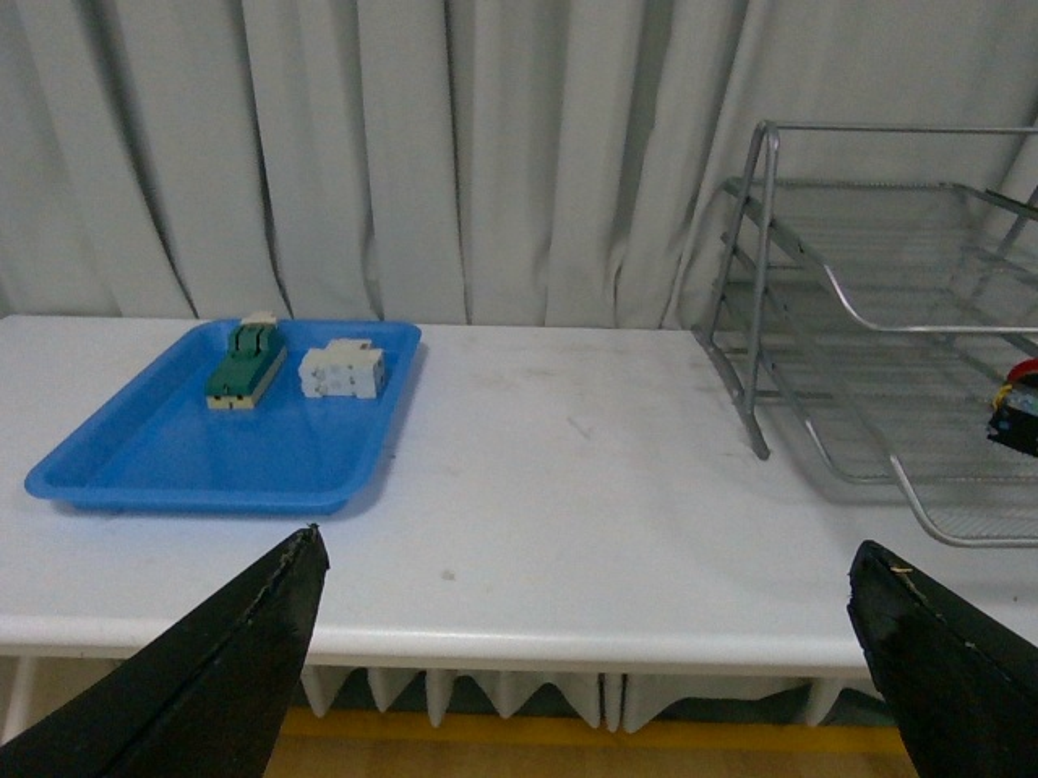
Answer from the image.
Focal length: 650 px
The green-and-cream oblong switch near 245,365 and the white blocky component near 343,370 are 10.3 cm apart.
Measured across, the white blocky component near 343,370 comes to 8.3 cm.
